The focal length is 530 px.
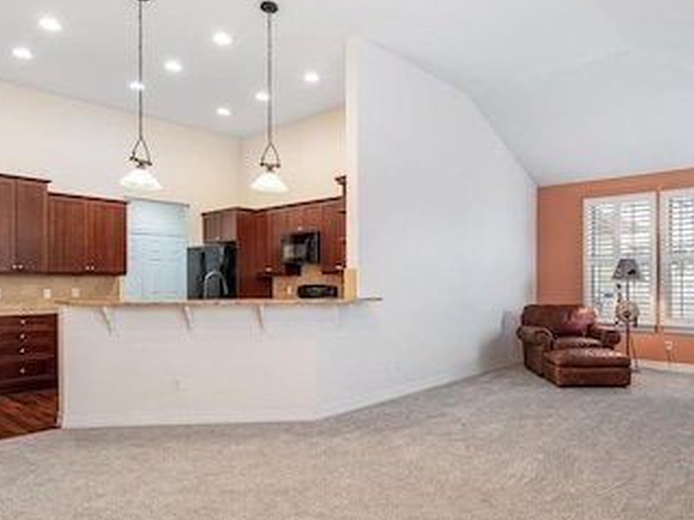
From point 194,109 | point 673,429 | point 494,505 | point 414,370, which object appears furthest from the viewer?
point 194,109

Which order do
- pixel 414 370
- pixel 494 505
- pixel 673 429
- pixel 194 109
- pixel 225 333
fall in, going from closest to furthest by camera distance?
pixel 494 505
pixel 673 429
pixel 225 333
pixel 414 370
pixel 194 109

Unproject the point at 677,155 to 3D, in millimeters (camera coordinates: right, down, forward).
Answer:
(4359, -1368, 6320)

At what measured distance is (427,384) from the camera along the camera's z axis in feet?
19.1

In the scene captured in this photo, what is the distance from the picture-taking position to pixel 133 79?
6494 millimetres

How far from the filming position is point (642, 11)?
397 cm

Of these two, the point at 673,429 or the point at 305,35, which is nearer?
the point at 673,429

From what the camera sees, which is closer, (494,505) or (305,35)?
(494,505)

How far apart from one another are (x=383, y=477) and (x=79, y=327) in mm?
2990

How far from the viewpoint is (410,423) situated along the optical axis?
445 centimetres

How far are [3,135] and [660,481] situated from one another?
747 centimetres

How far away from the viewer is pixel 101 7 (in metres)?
4.81

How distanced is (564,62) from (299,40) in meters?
2.83

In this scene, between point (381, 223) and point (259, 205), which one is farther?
point (259, 205)

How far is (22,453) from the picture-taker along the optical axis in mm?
4057

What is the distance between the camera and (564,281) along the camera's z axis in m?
7.67

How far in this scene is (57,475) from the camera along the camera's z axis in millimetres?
3562

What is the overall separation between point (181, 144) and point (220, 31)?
11.0 feet

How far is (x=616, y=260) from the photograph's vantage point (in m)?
7.13

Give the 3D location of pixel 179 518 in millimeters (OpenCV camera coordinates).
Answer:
(-810, 1313, 2804)

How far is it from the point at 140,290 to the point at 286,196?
2.44 metres

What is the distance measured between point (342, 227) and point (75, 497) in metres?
4.26

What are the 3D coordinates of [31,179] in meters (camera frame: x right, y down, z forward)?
(-3.53, -0.92, 6.67)
